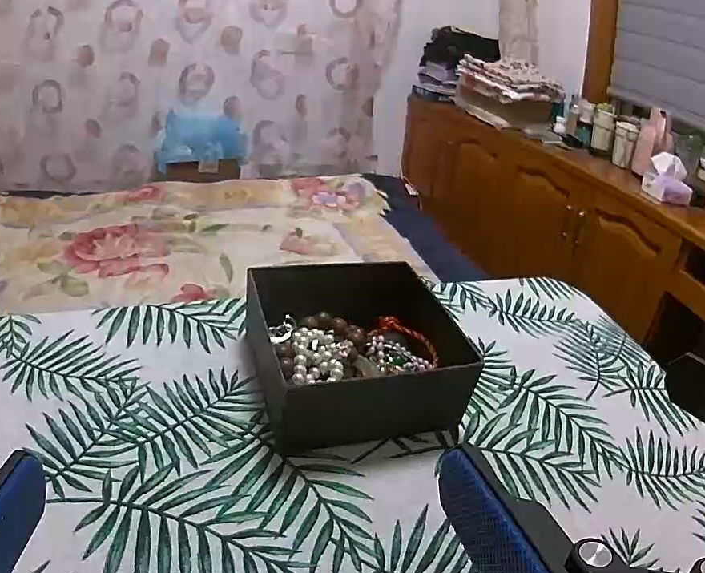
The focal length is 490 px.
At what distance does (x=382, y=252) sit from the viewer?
1215mm

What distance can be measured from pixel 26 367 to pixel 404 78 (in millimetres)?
2261

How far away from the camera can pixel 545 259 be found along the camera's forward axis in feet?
5.251

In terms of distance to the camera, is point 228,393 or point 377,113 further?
point 377,113

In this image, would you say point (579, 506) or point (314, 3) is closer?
point (579, 506)

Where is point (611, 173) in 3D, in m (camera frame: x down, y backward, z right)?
(-0.366, -1.424, 0.862)

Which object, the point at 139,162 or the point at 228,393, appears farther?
the point at 139,162

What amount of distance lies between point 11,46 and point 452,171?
6.285 ft

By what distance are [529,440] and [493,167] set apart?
1.634m

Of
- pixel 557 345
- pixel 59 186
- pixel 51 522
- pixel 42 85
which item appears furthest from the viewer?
pixel 59 186

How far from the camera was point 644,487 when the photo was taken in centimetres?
29.2

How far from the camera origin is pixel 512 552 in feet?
0.262

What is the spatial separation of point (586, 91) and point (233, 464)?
203.3cm

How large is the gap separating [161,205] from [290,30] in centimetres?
112.3

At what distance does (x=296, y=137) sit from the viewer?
7.031ft

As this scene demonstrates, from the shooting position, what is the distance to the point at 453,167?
2.053 meters

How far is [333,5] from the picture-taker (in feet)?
6.260

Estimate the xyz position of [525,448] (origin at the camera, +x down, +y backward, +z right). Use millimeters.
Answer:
(108, -315, 124)

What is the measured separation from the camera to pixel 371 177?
161.5 centimetres

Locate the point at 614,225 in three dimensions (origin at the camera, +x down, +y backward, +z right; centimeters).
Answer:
(-18.3, -130.3, 78.4)

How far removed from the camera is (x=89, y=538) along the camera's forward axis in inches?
7.98

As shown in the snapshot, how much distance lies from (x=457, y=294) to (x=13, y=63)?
78.55 inches

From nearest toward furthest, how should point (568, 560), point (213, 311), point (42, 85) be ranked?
1. point (568, 560)
2. point (213, 311)
3. point (42, 85)
